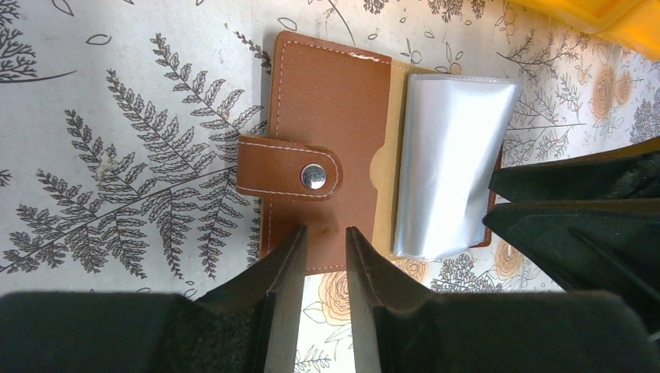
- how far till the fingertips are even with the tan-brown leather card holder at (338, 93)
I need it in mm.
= 43
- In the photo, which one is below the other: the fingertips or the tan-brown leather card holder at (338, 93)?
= the fingertips
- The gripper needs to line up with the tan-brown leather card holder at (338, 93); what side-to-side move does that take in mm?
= 5 right
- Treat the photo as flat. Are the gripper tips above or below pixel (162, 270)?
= above
